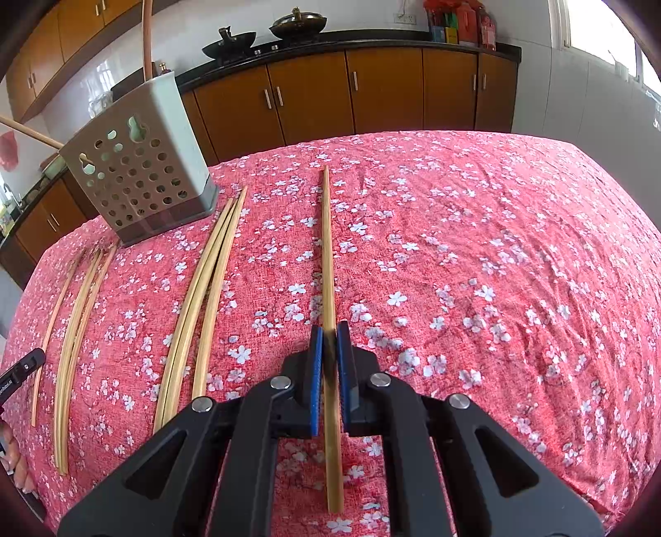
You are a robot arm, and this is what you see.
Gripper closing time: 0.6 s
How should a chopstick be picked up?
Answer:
Close the gripper gently around its middle and lift it straight up so it doesn't roll or slip.
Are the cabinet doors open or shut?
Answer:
Shut
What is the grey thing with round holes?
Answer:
It is a perforated plastic utensil holder.
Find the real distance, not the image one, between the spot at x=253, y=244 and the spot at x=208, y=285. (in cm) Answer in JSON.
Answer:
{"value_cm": 4.5}
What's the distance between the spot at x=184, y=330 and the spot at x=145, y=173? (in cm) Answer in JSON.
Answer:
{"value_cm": 14.6}
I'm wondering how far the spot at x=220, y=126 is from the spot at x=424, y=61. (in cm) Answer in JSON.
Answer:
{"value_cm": 109.7}
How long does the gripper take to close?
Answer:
0.6 seconds
